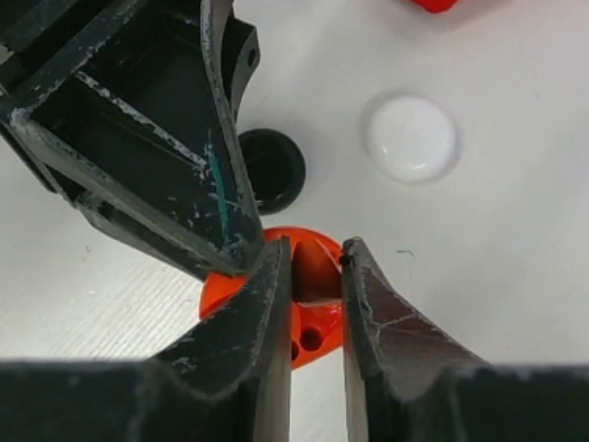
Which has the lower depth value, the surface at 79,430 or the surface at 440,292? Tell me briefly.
Looks like the surface at 79,430.
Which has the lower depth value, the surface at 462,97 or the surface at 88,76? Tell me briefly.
Looks like the surface at 88,76.
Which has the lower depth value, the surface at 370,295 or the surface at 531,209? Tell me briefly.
Looks like the surface at 370,295.
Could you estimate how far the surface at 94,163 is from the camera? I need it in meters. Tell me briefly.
0.187 m.
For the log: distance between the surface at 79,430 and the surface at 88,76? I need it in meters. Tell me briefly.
It comes to 0.168 m.
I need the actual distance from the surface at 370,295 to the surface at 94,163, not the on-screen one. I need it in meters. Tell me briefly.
I'd say 0.114 m.
